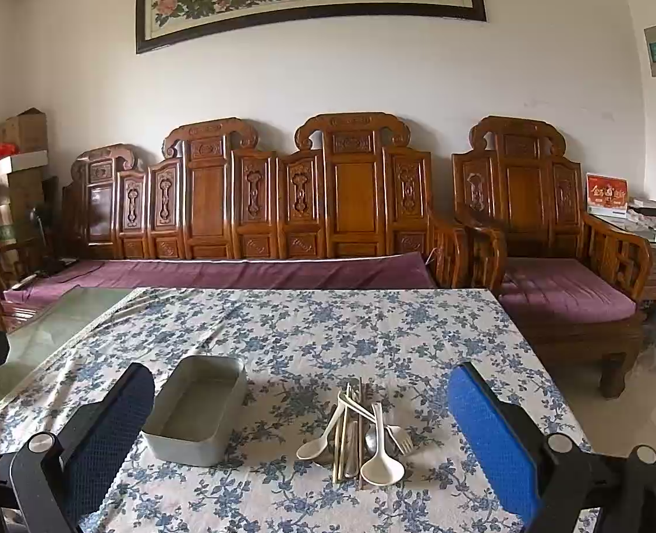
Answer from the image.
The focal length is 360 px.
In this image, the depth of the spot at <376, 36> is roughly 1.41 meters.
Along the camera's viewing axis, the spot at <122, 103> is 1.61 meters out.
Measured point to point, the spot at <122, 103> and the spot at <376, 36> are 1.39 meters apart.
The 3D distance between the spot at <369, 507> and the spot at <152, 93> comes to 1.98 meters.
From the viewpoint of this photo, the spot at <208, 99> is 1.58 meters away.
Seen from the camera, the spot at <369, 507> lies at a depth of 0.36 meters.
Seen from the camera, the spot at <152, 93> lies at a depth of 1.58 meters.
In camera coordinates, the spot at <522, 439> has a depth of 0.07 meters.
